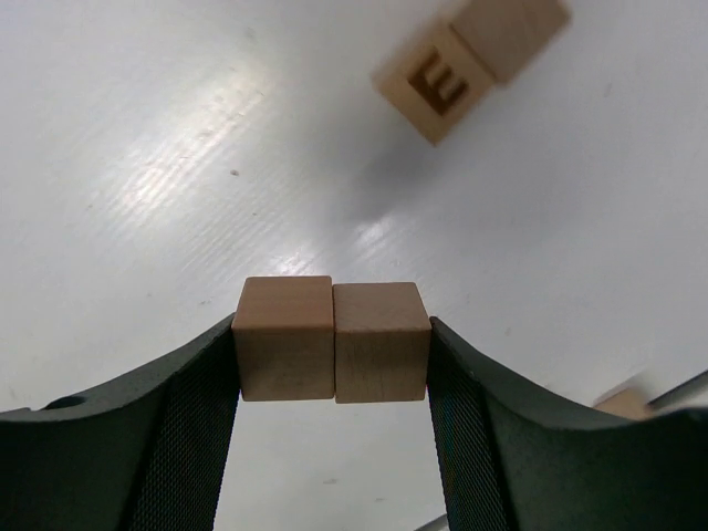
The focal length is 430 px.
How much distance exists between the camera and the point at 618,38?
0.643ft

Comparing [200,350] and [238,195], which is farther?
[238,195]

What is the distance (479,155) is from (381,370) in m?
0.133

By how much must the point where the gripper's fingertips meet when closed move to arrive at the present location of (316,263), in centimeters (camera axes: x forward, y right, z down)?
(8.9, -1.4, -2.0)

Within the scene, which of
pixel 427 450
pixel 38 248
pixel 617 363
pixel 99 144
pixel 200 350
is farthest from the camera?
pixel 427 450

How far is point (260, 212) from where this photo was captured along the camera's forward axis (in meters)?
0.226

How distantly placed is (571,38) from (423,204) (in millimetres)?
100

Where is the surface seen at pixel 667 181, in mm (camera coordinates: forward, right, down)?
(224, 165, -45)

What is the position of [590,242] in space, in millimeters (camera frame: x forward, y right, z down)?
(237, 131, -14)

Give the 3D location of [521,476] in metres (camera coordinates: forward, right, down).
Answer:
(0.062, 0.024, 0.030)

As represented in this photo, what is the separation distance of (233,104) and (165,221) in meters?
0.071

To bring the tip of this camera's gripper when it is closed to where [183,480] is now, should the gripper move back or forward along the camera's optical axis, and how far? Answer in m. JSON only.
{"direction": "back", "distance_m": 0.058}

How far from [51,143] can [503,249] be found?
237 mm

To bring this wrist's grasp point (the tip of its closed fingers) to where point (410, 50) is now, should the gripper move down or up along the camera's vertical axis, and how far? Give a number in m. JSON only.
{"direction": "up", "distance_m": 0.093}

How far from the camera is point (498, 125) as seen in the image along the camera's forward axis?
211 millimetres

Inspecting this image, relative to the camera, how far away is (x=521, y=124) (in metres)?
0.211

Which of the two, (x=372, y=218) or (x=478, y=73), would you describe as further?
(x=372, y=218)

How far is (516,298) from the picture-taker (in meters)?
0.251

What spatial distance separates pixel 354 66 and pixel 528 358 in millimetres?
197

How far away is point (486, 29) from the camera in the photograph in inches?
5.57

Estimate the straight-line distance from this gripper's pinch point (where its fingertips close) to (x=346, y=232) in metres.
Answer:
0.090

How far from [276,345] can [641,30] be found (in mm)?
213

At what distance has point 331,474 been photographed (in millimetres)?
306

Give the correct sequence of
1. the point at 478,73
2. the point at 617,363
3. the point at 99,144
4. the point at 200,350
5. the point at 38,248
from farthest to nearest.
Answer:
the point at 617,363, the point at 38,248, the point at 99,144, the point at 478,73, the point at 200,350

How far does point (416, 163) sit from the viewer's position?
0.713 feet

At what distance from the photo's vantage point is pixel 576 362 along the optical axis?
10.66 inches

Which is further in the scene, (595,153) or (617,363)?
(617,363)
